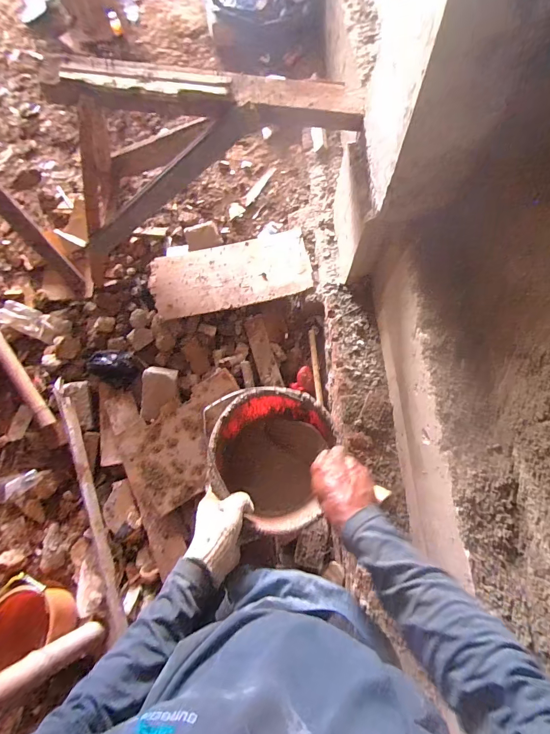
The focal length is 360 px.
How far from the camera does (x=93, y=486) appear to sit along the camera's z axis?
1341 millimetres

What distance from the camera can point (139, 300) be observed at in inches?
62.47

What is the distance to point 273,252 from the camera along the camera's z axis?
59.00 inches

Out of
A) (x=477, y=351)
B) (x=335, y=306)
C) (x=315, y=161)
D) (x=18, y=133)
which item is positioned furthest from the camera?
(x=18, y=133)

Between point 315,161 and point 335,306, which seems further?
point 315,161

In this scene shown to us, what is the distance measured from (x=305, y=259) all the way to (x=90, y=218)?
0.881 m

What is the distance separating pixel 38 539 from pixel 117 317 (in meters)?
0.937

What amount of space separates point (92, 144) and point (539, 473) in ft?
5.639

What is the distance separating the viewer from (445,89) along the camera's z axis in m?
0.709

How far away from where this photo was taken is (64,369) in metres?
1.495

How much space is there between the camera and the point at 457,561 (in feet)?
2.485

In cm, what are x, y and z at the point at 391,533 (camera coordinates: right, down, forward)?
(15.0, 21.5, 46.2)

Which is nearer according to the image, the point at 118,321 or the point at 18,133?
the point at 118,321

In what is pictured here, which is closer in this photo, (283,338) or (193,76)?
(193,76)

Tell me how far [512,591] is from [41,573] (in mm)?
1556

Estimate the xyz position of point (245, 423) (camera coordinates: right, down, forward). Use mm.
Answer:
(-60, 114, 727)

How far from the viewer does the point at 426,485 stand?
924mm

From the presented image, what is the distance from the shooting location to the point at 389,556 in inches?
17.00

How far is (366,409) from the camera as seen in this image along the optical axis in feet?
3.834

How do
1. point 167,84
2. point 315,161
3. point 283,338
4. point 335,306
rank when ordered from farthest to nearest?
point 315,161
point 283,338
point 335,306
point 167,84

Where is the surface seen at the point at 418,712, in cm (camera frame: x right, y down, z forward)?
(14.2, 34.0, 35.4)

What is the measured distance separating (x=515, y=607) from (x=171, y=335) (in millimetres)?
1367

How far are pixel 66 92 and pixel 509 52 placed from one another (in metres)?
1.105
